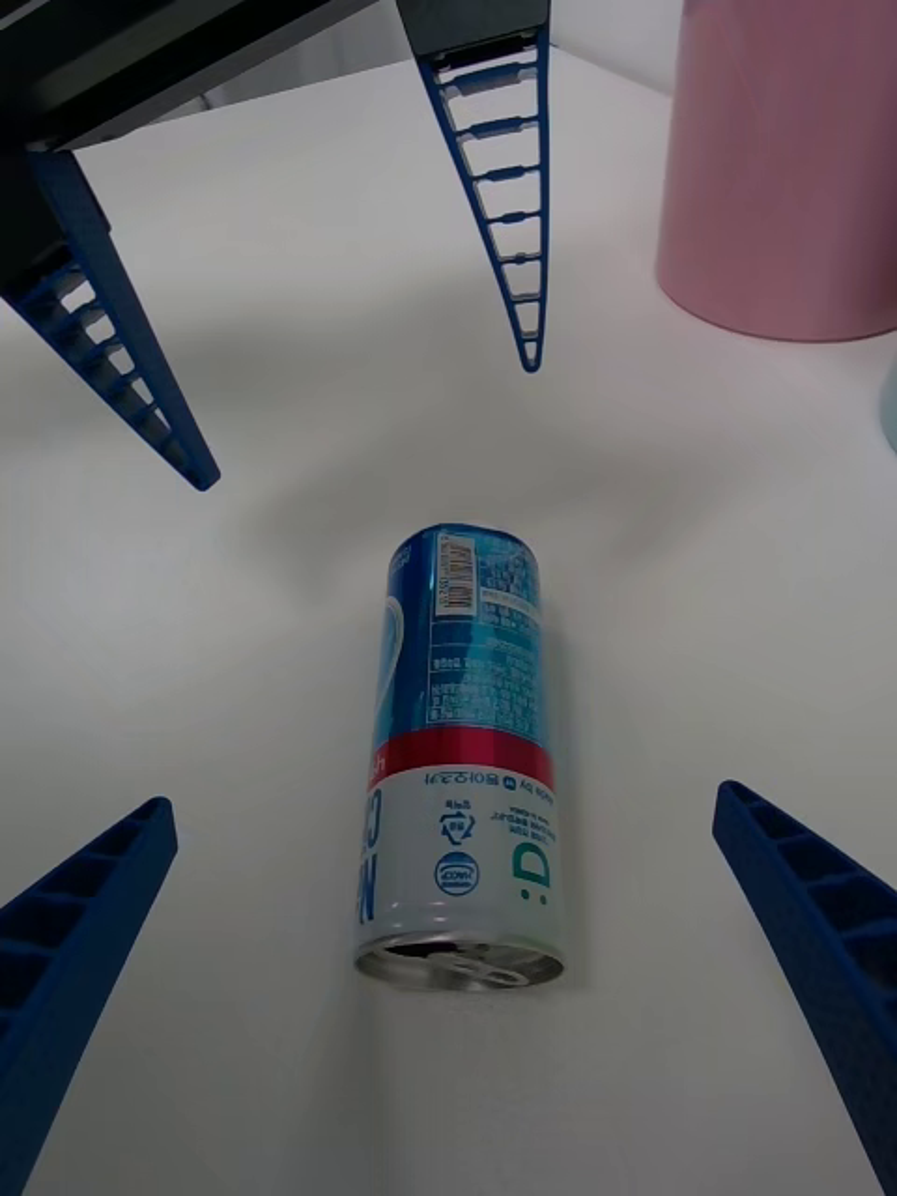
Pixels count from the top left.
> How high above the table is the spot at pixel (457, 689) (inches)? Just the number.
2.0
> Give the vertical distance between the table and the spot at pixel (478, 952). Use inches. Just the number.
1.5
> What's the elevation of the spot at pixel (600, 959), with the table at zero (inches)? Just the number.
0.0
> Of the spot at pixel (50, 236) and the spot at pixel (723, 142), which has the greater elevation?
spot at pixel (50, 236)
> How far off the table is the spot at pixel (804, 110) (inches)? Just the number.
4.0
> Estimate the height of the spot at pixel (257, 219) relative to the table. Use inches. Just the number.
0.0
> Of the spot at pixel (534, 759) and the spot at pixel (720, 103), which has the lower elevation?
spot at pixel (534, 759)
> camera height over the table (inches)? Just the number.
8.6
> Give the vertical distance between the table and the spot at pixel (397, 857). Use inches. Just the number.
1.8
